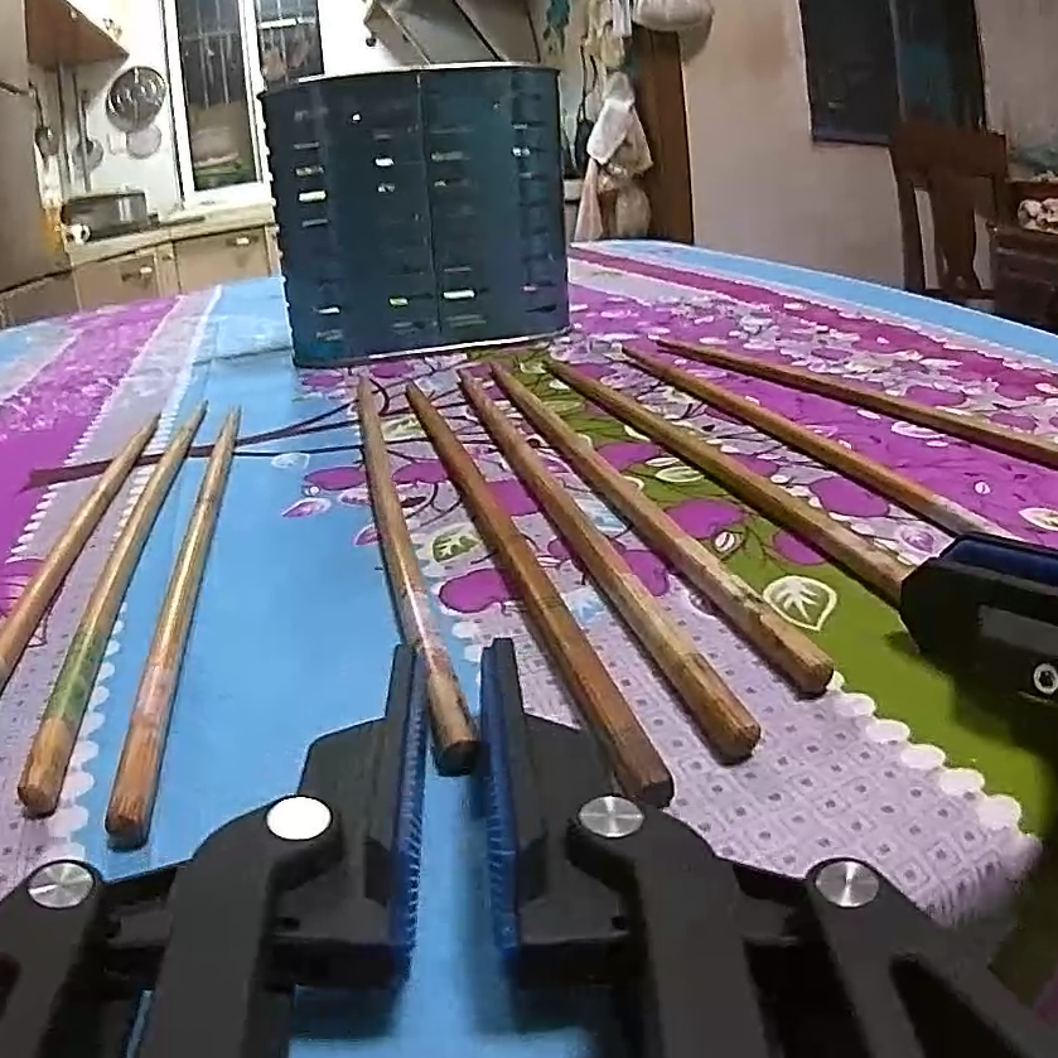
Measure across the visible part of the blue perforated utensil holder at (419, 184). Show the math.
True size ≈ 13.9 cm
Edges: (278, 227), (560, 193)
Apparent size = √((560 − 278)² + (227 − 193)²) = 284 px
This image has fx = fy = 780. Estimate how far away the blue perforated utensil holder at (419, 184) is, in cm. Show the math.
Depth = focal length × true size / apparent size = 780 × 13.9 / 284 = 38.2 cm
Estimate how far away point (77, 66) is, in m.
2.948
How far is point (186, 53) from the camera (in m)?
3.199
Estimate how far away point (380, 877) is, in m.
0.073
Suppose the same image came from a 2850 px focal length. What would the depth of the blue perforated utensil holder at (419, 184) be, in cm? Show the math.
Depth = focal length × true size / apparent size = 2850 × 13.9 / 284 = 139.5 cm
